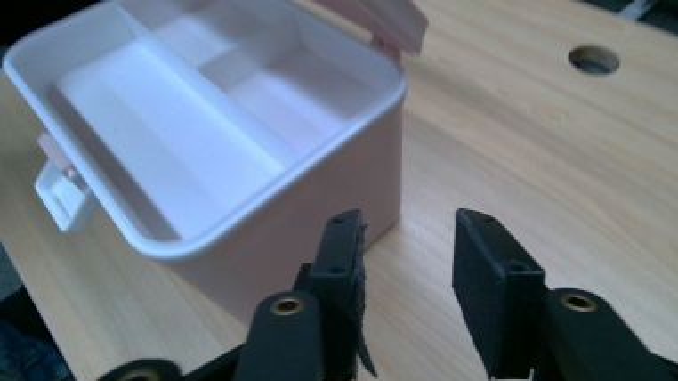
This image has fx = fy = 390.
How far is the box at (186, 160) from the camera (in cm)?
20.7
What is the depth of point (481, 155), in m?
0.34
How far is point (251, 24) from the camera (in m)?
0.28
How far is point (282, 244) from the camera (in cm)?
20.7
